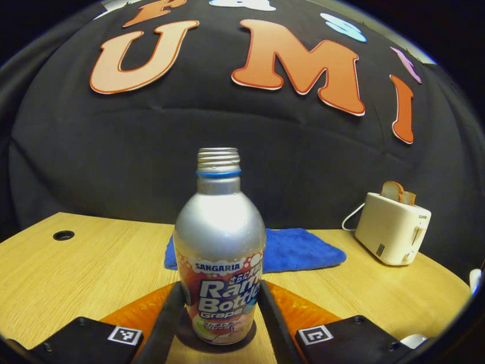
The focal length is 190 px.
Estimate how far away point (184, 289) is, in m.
0.112
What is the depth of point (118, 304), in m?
0.158
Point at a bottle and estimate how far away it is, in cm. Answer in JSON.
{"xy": [218, 230], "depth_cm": 8.9}
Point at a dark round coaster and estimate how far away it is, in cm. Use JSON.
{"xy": [187, 336], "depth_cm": 12.1}
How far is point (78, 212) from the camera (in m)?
0.375
